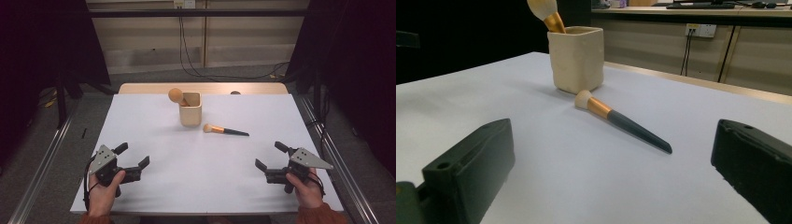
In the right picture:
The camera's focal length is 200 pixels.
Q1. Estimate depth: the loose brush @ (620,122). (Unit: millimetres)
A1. 274 mm.

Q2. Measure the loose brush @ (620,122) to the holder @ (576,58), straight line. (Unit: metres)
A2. 0.136 m.

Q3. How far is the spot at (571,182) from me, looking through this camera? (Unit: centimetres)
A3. 20.0 cm.

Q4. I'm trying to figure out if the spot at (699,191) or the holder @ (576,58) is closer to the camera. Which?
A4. The spot at (699,191).

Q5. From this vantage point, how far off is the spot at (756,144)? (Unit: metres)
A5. 0.064 m.

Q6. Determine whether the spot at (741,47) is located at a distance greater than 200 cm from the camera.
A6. Nope.

